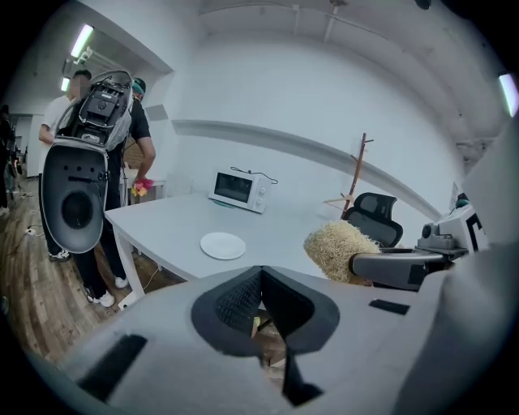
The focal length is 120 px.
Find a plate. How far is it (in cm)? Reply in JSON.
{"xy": [220, 246], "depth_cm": 38.0}
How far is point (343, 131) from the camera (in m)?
0.94
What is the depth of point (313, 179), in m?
1.19
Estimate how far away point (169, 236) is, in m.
0.35
